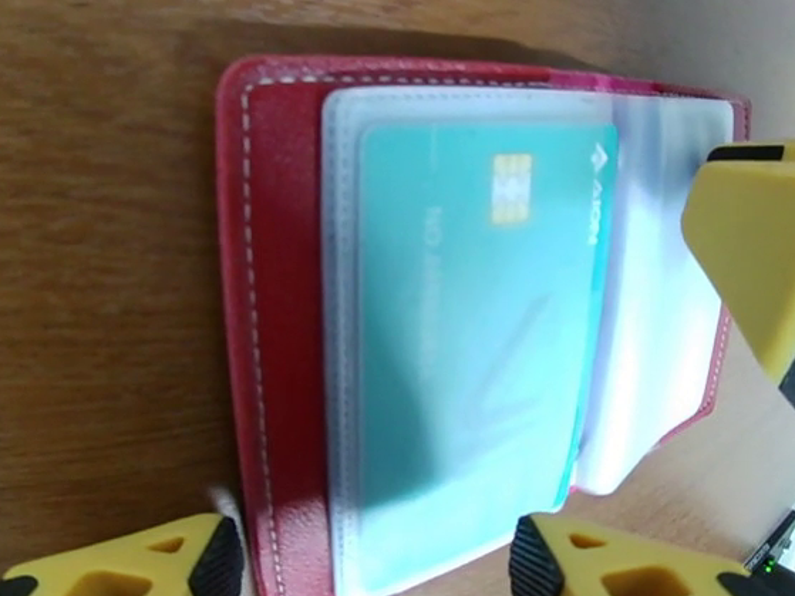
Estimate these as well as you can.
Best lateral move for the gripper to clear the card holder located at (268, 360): right.
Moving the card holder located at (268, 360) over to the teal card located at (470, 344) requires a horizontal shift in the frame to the right.
